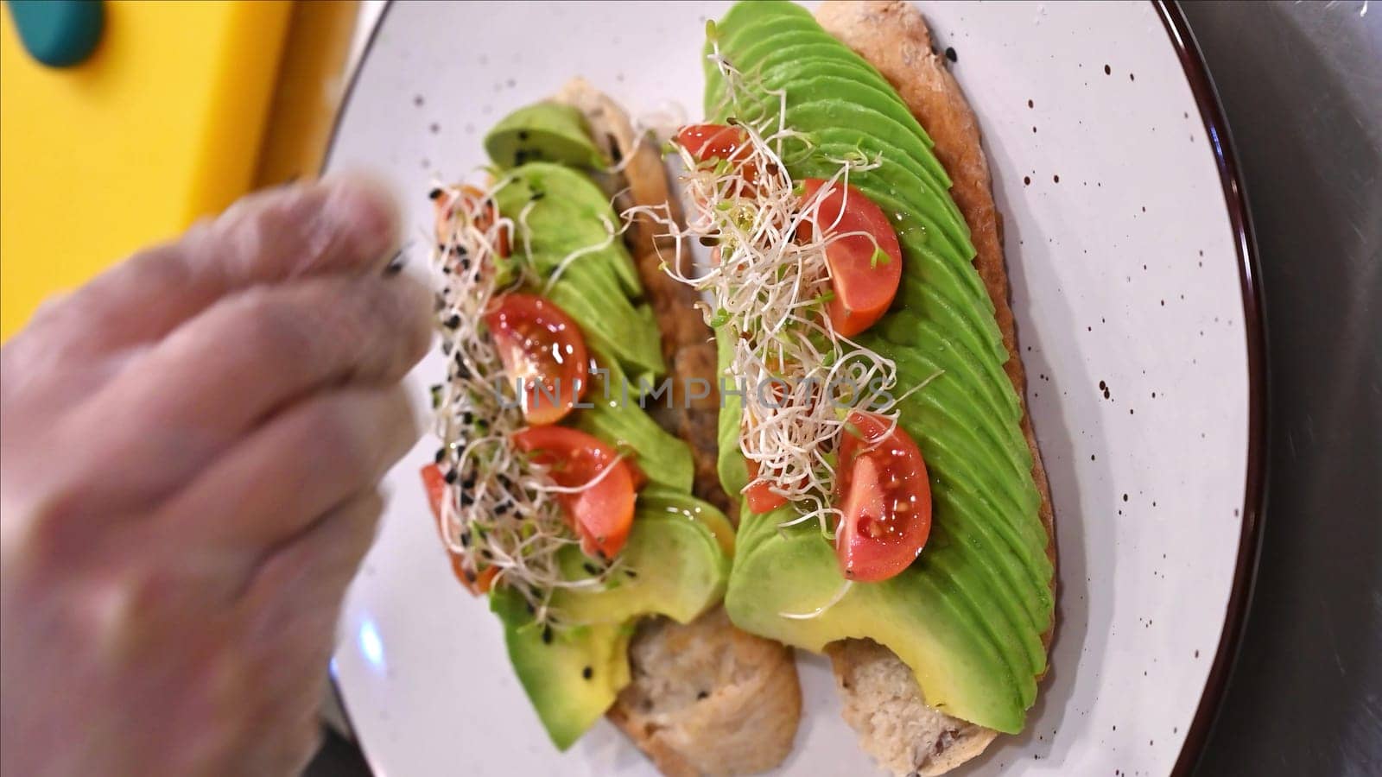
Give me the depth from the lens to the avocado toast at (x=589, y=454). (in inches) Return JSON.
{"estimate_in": 10.4}
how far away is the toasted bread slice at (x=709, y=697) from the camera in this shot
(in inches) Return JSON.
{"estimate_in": 10.5}
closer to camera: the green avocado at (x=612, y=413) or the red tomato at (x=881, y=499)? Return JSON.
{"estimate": "red tomato"}
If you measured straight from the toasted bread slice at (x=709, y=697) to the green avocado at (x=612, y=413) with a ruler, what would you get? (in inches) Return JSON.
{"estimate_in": 2.9}
